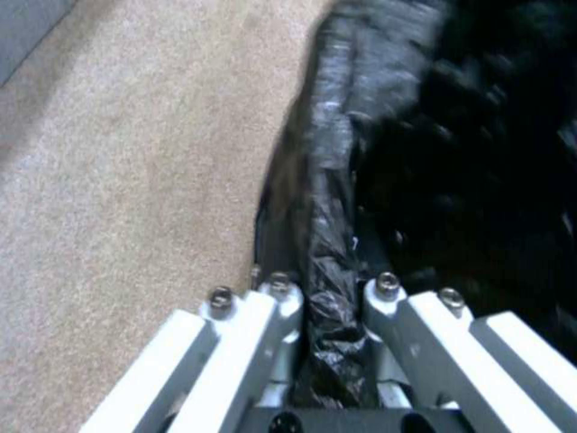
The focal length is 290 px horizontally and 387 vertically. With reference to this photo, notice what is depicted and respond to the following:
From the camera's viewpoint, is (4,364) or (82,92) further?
(82,92)

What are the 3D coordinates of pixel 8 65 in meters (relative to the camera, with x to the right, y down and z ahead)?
(-0.321, -0.129, 0.330)

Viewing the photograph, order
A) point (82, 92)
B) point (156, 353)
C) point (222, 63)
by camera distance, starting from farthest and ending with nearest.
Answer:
point (222, 63), point (82, 92), point (156, 353)

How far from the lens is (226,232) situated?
1.141 ft

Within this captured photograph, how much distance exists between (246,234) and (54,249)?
0.201 metres

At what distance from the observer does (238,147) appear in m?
0.384

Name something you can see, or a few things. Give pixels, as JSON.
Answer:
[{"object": "trash bin", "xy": [457, 151]}]

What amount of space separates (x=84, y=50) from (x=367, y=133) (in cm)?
41.0

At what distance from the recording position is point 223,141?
15.04 inches

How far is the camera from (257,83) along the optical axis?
16.53 inches

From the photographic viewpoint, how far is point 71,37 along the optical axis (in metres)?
0.375

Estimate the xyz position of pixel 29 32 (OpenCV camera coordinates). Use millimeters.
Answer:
(-304, -161, 338)

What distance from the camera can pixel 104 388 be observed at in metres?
0.278

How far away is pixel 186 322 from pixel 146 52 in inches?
15.82

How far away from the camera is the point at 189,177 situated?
0.357 m

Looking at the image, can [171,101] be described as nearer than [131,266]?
No

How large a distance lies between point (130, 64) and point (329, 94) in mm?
355

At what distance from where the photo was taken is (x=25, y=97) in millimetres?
338
